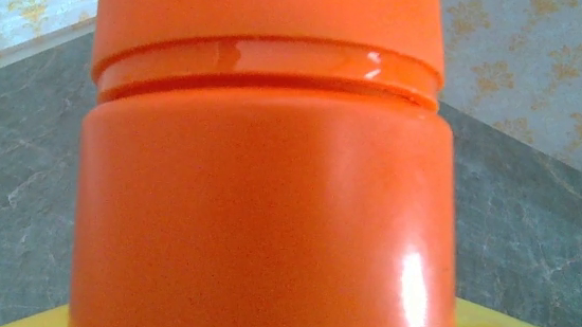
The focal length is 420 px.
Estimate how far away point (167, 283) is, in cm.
4.9
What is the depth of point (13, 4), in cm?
46.3
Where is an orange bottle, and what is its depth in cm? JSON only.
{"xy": [264, 246], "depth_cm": 4.7}
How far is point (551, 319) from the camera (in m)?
0.358
